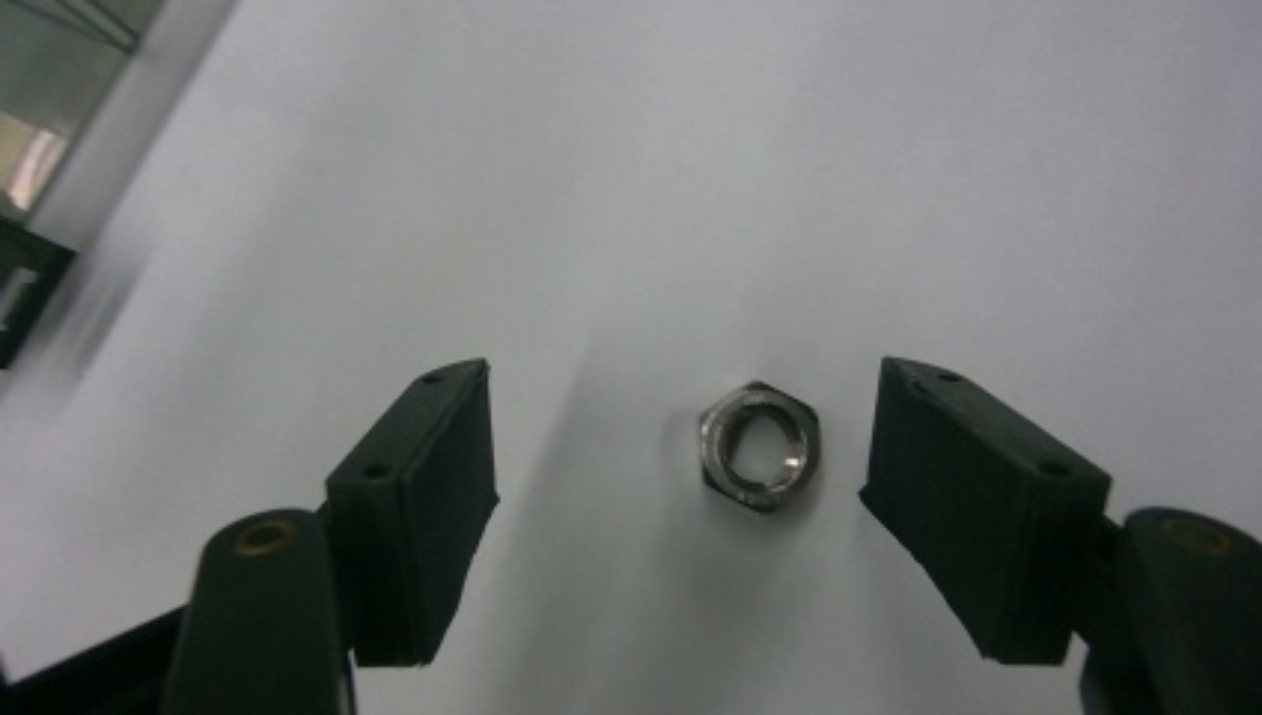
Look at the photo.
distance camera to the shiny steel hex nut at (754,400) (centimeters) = 12.0
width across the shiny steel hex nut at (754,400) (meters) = 0.022
